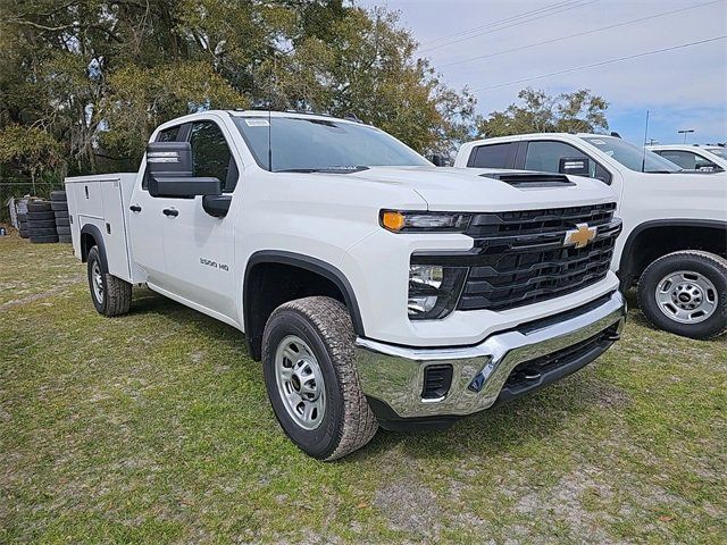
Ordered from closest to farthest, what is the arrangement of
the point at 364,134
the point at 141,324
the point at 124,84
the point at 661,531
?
the point at 661,531 < the point at 364,134 < the point at 141,324 < the point at 124,84

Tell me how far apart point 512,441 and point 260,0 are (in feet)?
52.6

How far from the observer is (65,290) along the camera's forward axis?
23.5 feet

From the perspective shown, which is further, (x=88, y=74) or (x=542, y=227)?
(x=88, y=74)

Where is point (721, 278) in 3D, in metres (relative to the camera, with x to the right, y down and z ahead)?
(2.96, 0.05, 4.41)

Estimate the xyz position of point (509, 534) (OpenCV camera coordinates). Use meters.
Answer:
(0.61, 1.10, 2.24)

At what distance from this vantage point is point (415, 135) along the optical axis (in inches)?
871

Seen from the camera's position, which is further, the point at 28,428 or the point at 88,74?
the point at 88,74

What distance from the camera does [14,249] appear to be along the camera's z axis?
11961 mm

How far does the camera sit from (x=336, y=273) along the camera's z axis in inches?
96.0

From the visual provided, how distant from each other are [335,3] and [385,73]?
133 inches

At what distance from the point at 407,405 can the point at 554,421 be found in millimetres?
1344

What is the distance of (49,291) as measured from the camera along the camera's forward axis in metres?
7.13

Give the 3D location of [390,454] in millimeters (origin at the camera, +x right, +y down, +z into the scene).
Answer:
(142, 972, 2840)

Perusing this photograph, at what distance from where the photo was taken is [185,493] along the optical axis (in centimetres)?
253

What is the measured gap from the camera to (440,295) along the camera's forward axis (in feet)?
7.47

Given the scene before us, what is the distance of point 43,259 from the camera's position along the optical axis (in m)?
10.2

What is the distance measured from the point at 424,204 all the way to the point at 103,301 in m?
4.44

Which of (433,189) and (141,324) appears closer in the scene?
(433,189)

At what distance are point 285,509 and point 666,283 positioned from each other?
4.03m

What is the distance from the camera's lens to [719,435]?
301 centimetres

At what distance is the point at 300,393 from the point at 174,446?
0.79 meters

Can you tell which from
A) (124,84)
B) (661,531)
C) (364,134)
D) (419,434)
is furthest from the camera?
(124,84)
